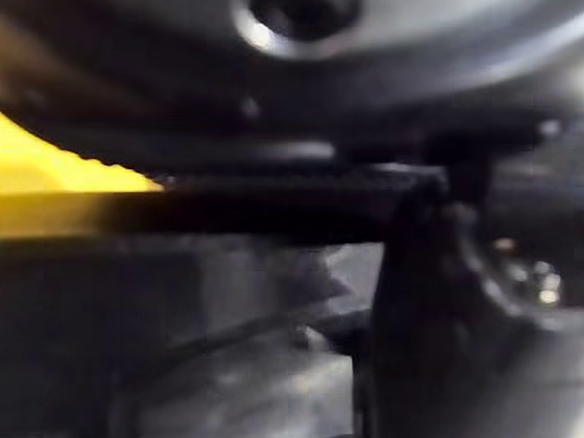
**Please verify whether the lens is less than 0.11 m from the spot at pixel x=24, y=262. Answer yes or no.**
yes

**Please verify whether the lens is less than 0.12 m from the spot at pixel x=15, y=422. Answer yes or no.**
yes

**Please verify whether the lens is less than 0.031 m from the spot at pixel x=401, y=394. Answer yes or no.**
no

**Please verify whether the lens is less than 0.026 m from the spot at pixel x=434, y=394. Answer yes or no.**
no

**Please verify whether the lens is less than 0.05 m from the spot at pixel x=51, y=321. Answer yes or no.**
no

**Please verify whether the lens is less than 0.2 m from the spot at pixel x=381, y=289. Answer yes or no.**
yes

